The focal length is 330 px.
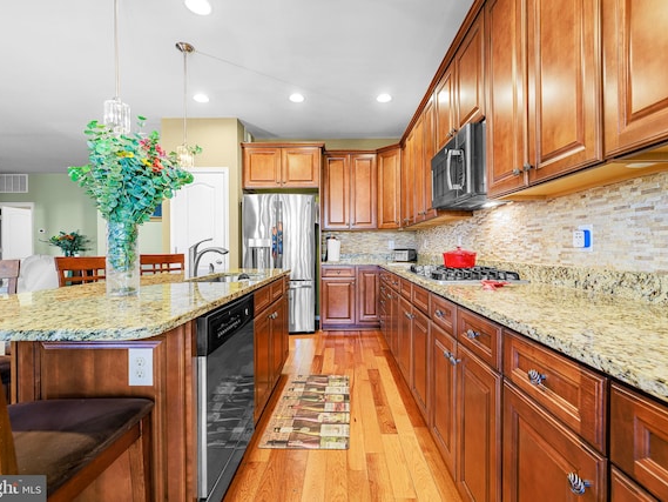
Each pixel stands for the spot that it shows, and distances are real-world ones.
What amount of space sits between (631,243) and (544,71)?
0.75m

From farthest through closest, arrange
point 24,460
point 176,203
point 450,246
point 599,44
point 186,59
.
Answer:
point 176,203, point 450,246, point 186,59, point 599,44, point 24,460

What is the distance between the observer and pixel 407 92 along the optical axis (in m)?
3.41

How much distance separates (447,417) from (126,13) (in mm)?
3230

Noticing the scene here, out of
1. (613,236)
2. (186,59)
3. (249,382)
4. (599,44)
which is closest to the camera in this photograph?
(599,44)

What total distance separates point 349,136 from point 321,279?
2.14 meters

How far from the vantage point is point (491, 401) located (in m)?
1.04

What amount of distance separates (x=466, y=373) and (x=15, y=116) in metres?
5.72

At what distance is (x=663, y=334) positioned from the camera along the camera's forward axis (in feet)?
2.35

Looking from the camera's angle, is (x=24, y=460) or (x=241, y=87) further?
(x=241, y=87)

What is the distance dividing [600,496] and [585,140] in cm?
100

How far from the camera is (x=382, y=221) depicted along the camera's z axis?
4386mm

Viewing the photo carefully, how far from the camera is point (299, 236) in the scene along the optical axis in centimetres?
412

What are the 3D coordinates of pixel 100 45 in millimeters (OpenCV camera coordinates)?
(-1886, -1662, 2684)

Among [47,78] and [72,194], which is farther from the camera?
[72,194]

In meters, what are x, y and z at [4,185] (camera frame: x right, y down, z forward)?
(-7.02, -1.40, 7.12)

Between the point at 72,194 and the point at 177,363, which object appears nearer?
the point at 177,363

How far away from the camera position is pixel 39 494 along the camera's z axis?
2.07 ft

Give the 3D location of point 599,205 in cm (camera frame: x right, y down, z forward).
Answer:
(116, -20, 140)

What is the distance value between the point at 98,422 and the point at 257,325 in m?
1.00

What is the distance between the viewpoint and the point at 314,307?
417 centimetres

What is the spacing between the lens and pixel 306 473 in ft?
5.19

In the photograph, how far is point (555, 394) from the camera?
2.42ft
